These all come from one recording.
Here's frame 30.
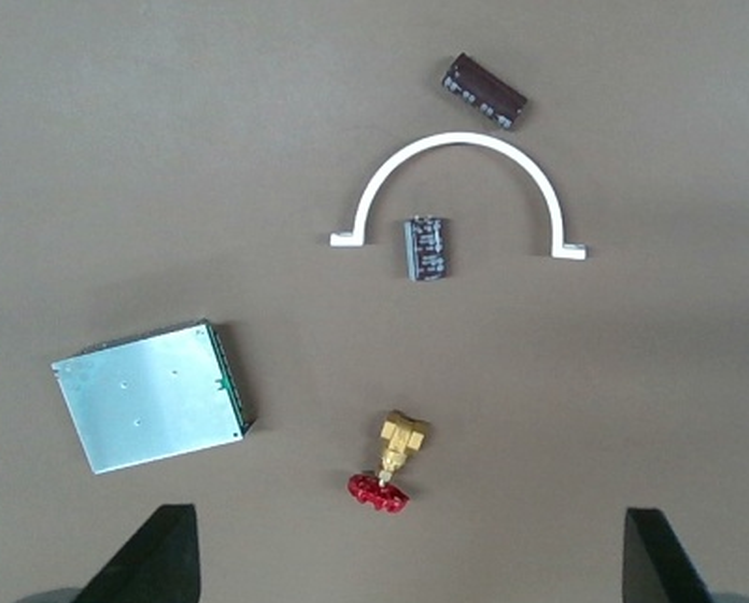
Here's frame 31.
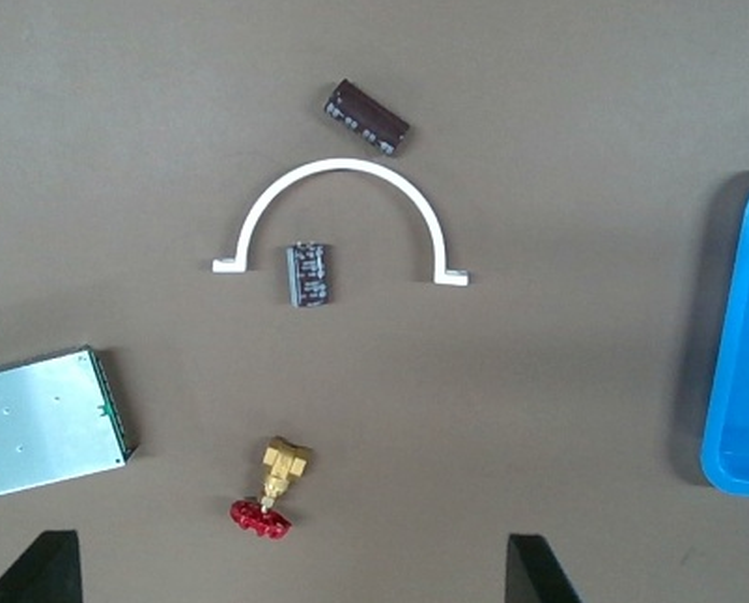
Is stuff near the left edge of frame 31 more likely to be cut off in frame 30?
No.

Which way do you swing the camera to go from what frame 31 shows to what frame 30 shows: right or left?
Left.

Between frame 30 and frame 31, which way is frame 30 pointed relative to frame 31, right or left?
Left.

